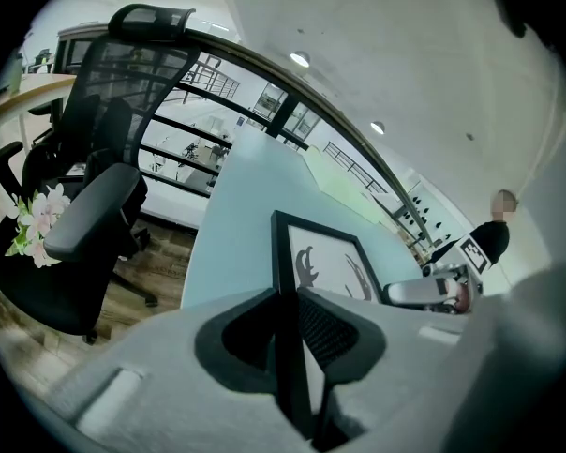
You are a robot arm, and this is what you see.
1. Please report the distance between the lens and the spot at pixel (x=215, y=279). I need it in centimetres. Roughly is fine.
9 cm.
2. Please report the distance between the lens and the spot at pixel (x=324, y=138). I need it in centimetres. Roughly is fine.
546 cm.
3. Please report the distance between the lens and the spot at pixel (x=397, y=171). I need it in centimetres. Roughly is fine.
391 cm.
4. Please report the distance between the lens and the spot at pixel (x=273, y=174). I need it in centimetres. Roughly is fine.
26 cm.
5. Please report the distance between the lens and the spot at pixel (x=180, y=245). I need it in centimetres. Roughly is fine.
68 cm.
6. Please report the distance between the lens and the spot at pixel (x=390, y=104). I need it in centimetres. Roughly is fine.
267 cm.
